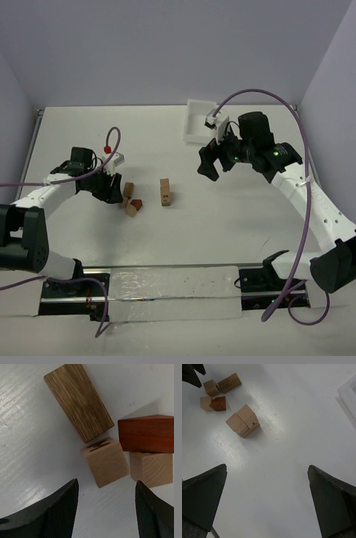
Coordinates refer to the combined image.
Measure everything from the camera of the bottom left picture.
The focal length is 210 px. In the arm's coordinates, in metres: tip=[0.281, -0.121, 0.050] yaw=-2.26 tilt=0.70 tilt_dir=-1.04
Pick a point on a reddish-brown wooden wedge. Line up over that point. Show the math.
Reddish-brown wooden wedge: pixel (152, 433)
Where the gripper would land: (100, 475)
Offset right in the image ≈ 0.047 m
Offset up in the image ≈ 0.032 m
Image right, in the arm's axes = (cos(yaw), sin(yaw)) = (cos(-2.26), sin(-2.26)) = (-0.636, -0.772)
Image up, in the arm's axes = (-sin(yaw), cos(yaw)) = (0.772, -0.636)
Move = offset right · image right + offset up · image up = 0.047 · (-0.636, -0.772) + 0.032 · (0.772, -0.636) = (-0.005, -0.057) m
New position = tip + move = (0.281, -0.121) + (-0.005, -0.057) = (0.276, -0.178) m
Length of the move = √((-0.005)² + (-0.057)²) = 0.057 m
Lined up already (within 0.02 m)? 0.057 ≥ 0.02, so no
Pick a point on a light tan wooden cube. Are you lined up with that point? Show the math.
Light tan wooden cube: pixel (104, 462)
Where the gripper would land: (100, 475)
Offset right in the image ≈ 0.003 m
Offset up in the image ≈ 0.012 m
Image right, in the arm's axes = (cos(yaw), sin(yaw)) = (cos(-2.26), sin(-2.26)) = (-0.636, -0.772)
Image up, in the arm's axes = (-sin(yaw), cos(yaw)) = (0.772, -0.636)
Move = offset right · image right + offset up · image up = 0.003 · (-0.636, -0.772) + 0.012 · (0.772, -0.636) = (0.007, -0.010) m
New position = tip + move = (0.281, -0.121) + (0.007, -0.010) = (0.288, -0.131) m
Length of the move = √(0.007² + (-0.010)²) = 0.012 m
Lined up (within 0.02 m)? 0.012 < 0.02, so yes
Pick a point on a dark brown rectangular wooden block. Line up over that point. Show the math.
Dark brown rectangular wooden block: pixel (79, 399)
Where the gripper would land: (100, 475)
Offset right in the image ≈ -0.014 m
Offset up in the image ≈ 0.060 m
Image right, in the arm's axes = (cos(yaw), sin(yaw)) = (cos(-2.26), sin(-2.26)) = (-0.636, -0.772)
Image up, in the arm's axes = (-sin(yaw), cos(yaw)) = (0.772, -0.636)
Move = offset right · image right + offset up · image up = -0.014 · (-0.636, -0.772) + 0.060 · (0.772, -0.636) = (0.055, -0.027) m
New position = tip + move = (0.281, -0.121) + (0.055, -0.027) = (0.336, -0.148) m
Length of the move = √(0.055² + (-0.027)²) = 0.061 m
Lined up already (within 0.02 m)? 0.061 ≥ 0.02, so no
